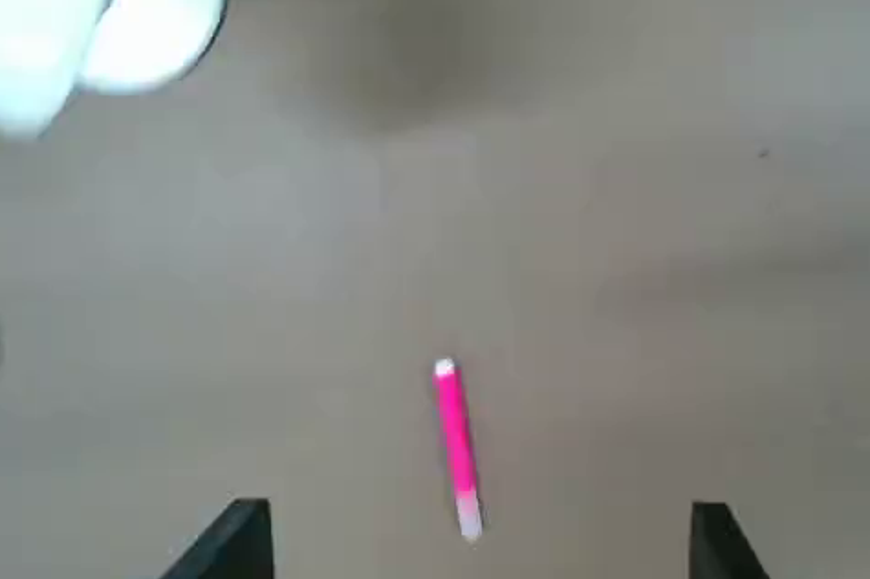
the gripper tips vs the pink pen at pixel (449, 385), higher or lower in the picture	lower
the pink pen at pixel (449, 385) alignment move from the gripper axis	left: 5 centimetres, then down: 7 centimetres
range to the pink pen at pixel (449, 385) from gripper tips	35 centimetres
